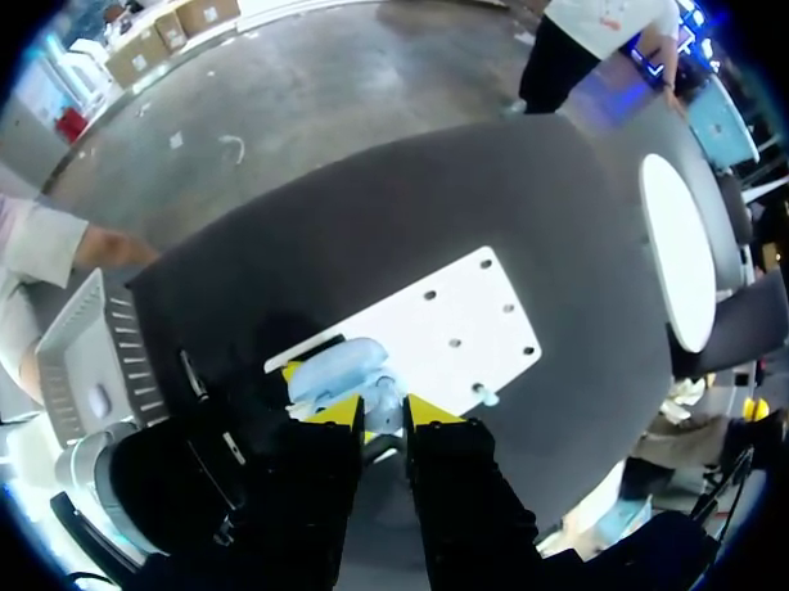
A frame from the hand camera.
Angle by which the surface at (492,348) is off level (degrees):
2
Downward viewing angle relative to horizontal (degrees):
80
